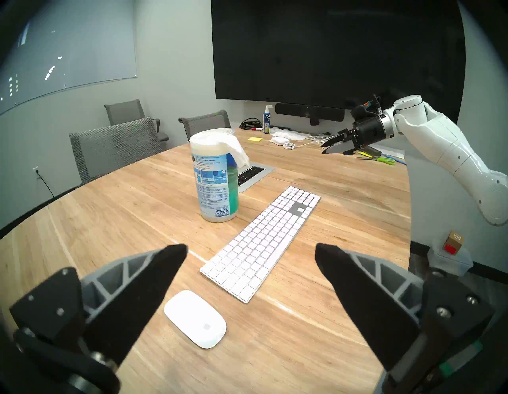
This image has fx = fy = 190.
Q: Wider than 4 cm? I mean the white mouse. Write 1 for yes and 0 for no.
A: 1
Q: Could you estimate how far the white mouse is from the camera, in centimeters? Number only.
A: 28
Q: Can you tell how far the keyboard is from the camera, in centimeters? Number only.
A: 38
